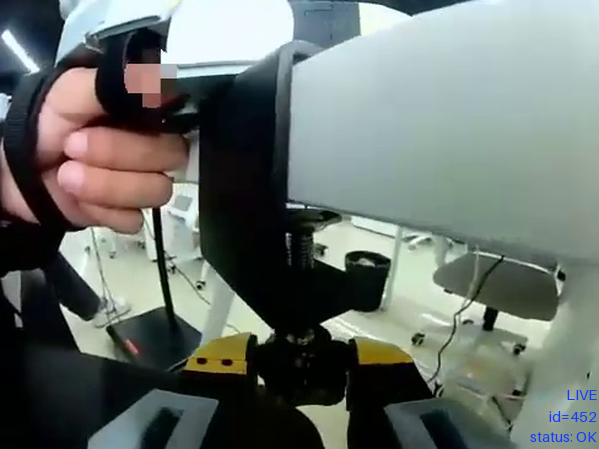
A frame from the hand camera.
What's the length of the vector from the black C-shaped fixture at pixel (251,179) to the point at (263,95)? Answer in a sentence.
A straight line from the black C-shaped fixture at pixel (251,179) to the point at (263,95) would be 0.6 inches long.
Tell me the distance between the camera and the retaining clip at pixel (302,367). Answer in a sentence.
Measured from the camera, the retaining clip at pixel (302,367) is 3.4 inches away.
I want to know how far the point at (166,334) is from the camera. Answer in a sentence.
The distance between the camera and the point at (166,334) comes out to 36.6 inches.
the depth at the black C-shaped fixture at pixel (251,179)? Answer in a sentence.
In this image, the depth of the black C-shaped fixture at pixel (251,179) is roughly 1.9 inches.
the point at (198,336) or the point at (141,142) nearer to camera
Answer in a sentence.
Of the point at (198,336) and the point at (141,142), nearest the camera position is the point at (141,142).
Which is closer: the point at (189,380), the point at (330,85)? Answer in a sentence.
Of the point at (189,380) and the point at (330,85), nearest the camera position is the point at (330,85).
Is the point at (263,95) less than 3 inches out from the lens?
yes
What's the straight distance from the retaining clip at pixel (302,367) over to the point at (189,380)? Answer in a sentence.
The distance from the retaining clip at pixel (302,367) to the point at (189,380) is 1.6 inches.
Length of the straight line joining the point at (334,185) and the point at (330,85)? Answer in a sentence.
distance from the point at (334,185) to the point at (330,85) is roughly 0.6 inches
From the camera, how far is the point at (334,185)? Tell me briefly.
The point at (334,185) is at a depth of 1.4 inches.
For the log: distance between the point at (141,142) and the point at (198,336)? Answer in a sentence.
The vector from the point at (141,142) to the point at (198,336) has a length of 42.3 inches.
